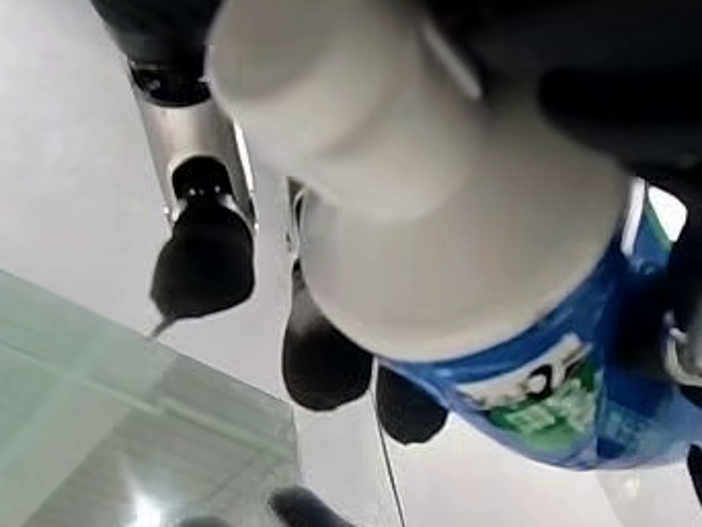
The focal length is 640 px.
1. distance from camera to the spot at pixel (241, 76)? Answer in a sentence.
The spot at pixel (241, 76) sits 7.4 cm from the camera.
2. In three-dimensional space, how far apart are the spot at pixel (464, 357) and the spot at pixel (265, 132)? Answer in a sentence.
The spot at pixel (265, 132) lies at a distance from the spot at pixel (464, 357) of about 4.0 cm.
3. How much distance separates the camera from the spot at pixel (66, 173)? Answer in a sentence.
The distance between the lens and the spot at pixel (66, 173) is 98.2 cm.
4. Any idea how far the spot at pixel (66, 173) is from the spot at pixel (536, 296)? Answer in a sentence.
The estimated distance from the spot at pixel (536, 296) to the spot at pixel (66, 173) is 101.1 cm.
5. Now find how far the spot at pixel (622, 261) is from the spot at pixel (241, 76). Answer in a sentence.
The segment joining the spot at pixel (241, 76) and the spot at pixel (622, 261) has a length of 5.7 cm.
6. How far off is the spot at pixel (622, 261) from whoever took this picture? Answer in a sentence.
The depth of the spot at pixel (622, 261) is 8.9 cm.
